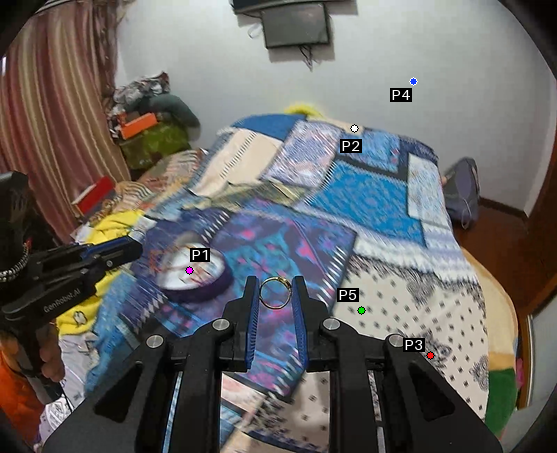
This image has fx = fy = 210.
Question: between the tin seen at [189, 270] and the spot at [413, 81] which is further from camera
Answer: spot at [413, 81]

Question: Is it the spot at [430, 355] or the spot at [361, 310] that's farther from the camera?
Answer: spot at [361, 310]

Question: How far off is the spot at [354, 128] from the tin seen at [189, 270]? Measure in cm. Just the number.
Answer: 68.9

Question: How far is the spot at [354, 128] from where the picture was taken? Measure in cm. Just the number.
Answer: 65.3

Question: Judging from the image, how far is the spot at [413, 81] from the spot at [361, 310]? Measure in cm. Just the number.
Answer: 136.6

